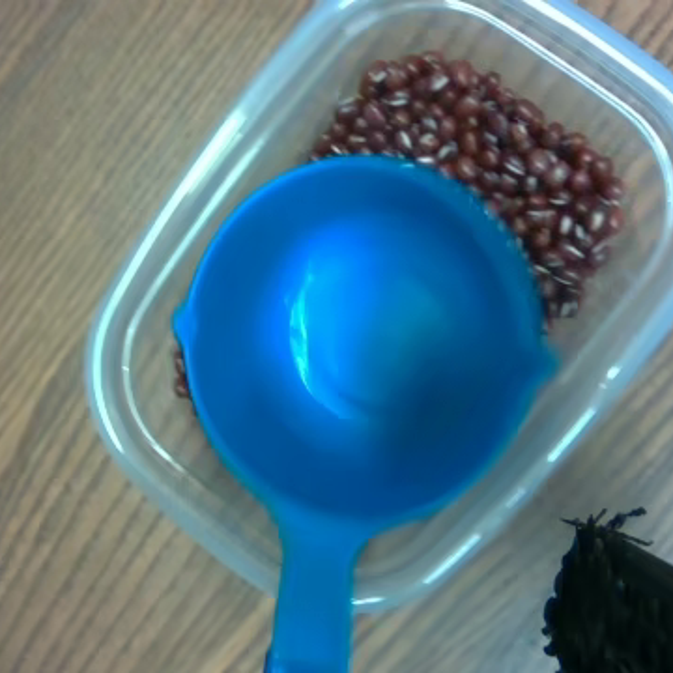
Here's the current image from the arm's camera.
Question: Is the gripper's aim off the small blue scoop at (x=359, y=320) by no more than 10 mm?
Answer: nope

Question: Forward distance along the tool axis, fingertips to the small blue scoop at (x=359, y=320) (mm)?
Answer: That'd be 84 mm.

